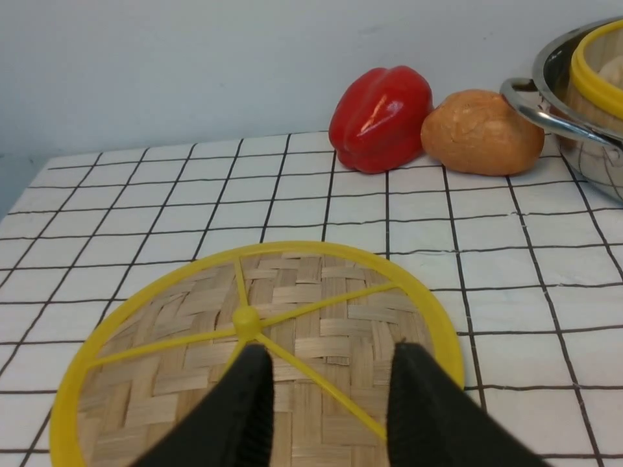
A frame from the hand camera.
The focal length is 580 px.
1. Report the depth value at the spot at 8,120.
21.3 inches
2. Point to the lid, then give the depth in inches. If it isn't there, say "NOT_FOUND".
290,305, 13.0 inches
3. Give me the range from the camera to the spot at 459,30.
19.0 inches
